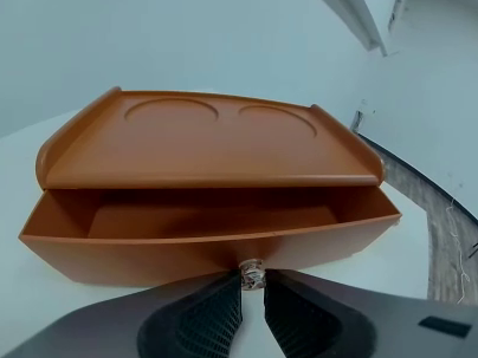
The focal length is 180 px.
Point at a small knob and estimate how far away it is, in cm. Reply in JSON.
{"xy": [251, 273], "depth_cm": 8.2}
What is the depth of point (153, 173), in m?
0.08
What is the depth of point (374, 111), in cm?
236.8
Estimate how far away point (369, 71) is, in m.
2.02
